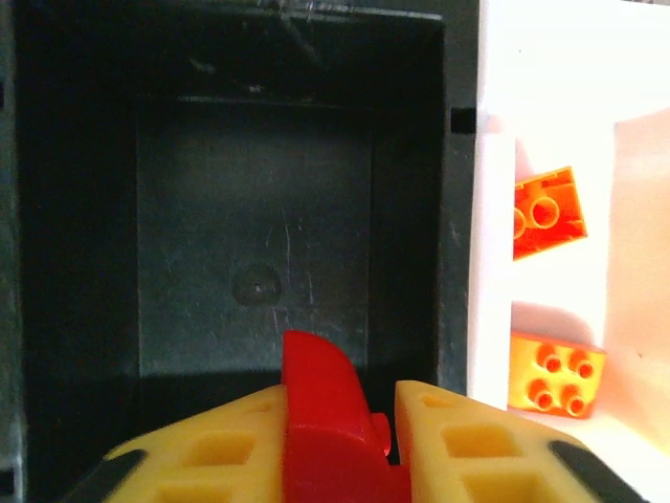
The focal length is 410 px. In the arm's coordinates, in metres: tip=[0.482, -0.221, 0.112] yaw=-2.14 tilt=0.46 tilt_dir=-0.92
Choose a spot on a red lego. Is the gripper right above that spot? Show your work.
Red lego: pixel (322, 414)
Going straight down, the gripper lands at: (346, 401)
Offset right in the picture ≈ -0.007 m
Offset up in the picture ≈ 0.006 m (as if seen from straight overhead; perspective puts the point's pixel below the landing spot)
Picture right, in the arm's axes = (cos(yaw), sin(yaw)) = (cos(-2.14), sin(-2.14)) = (-0.539, -0.842)
Picture up, in the arm's axes = (-sin(yaw), cos(yaw)) = (0.842, -0.539)
Move = offset right × picture right + offset up × picture up = -0.007 × (-0.539, -0.842) + 0.006 × (0.842, -0.539) = (0.009, 0.003) m
Target = tip + move = (0.482, -0.221) + (0.009, 0.003) = (0.491, -0.218) m
Distance to move = √(0.009² + 0.003²) = 0.009 m
Lined up (within 0.02 m)? 0.009 < 0.02, so yes
